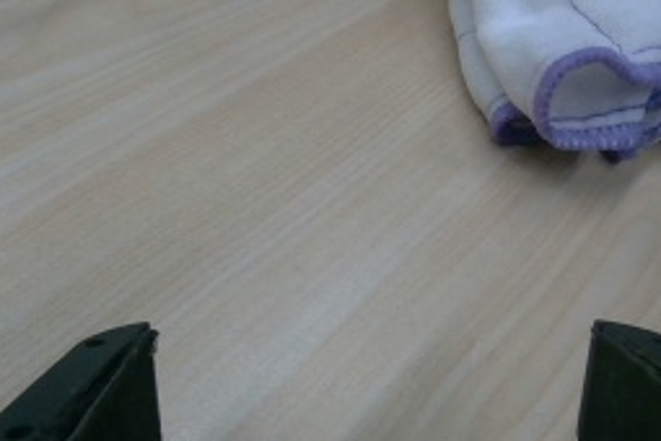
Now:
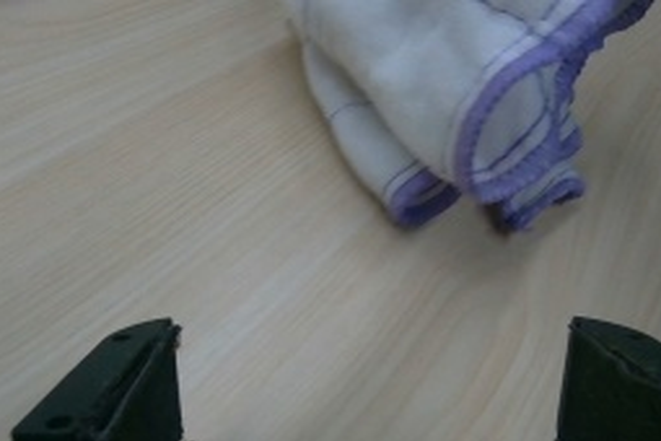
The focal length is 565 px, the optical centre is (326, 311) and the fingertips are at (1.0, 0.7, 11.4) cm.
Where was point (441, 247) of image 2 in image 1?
[585, 183]
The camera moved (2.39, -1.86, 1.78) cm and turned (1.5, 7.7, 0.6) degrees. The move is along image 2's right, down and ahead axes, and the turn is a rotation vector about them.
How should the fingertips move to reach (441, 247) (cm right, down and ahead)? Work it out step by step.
In image 1: (585, 183)
Lens distortion: small
Without the rotation = (585, 183) rotated by (-1.5, -7.7, -0.6) degrees = (496, 202)
Parallax in x = 496 - 441 = 55 px
Pixels from centre = 496 - 326 = 170 px
Depth = (focal length * move right - pixels from centre * move ahead) / parallax = (565 * 2.39 - 170 * 1.78) / 55 = (1350.35 - 302.6) / 55 = 1047.75 / 55 = 19.1 cm
Right of the camera = (x - centre x) * depth / focal length = (441 - 326) * 19.1 / 565 = 3.9 cm
Down from the camera = (y - centre y) * depth / focal length = (247 - 311) * 19.1 / 565 = -2.2 cm
Offset = (right, down, depth) - fingertips = (3.9, -2.2, 19.1) - (1.0, 0.7, 11.4) = (2.9, -2.9, 7.7) cm
Would the fingertips close on that exact spot? no
